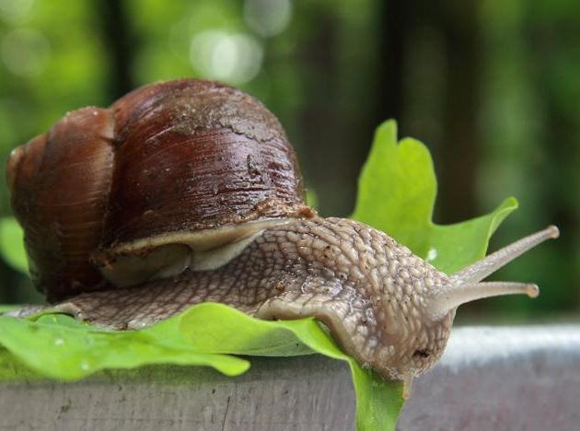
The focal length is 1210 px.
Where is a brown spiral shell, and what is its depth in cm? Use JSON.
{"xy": [148, 179], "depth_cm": 16.9}
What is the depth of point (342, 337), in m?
0.147
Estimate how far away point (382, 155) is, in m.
0.203
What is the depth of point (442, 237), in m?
0.190
